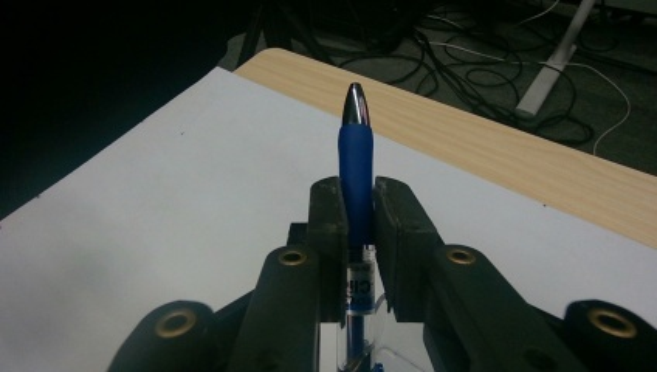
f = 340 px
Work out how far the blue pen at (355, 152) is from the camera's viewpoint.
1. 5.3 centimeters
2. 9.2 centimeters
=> 2
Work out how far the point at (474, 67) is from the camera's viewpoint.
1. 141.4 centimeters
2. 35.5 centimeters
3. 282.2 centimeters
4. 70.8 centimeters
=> 1
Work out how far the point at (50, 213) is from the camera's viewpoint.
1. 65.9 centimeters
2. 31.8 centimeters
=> 2
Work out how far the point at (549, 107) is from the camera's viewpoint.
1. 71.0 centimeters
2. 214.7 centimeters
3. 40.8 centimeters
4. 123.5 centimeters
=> 4
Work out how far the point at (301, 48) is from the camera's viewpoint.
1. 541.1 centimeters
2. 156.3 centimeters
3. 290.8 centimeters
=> 2
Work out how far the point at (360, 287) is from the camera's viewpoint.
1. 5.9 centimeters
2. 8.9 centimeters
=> 2
